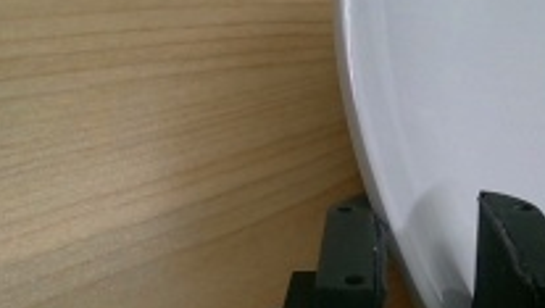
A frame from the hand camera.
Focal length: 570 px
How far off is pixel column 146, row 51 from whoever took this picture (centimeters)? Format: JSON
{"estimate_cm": 14.7}

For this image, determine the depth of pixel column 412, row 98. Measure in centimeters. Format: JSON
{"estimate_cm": 12.5}

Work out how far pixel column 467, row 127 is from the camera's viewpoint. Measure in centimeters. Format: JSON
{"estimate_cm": 13.9}

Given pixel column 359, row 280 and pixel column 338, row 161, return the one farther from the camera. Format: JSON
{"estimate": "pixel column 338, row 161"}

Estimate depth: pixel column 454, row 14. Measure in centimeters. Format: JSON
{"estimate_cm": 14.9}

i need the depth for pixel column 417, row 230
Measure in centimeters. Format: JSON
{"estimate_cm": 10.1}

